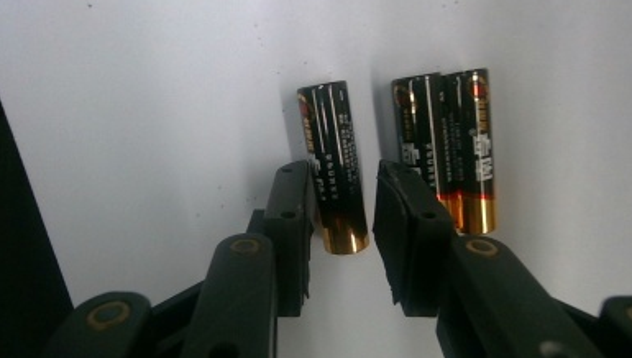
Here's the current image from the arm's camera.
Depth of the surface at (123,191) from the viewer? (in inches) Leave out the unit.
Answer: 4.1
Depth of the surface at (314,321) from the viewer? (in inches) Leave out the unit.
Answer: 4.8
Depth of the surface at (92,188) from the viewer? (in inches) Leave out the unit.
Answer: 4.1
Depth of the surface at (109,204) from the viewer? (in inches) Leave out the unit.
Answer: 4.1
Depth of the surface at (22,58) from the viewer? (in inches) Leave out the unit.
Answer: 3.7
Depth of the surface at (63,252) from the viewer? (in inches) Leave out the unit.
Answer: 4.2
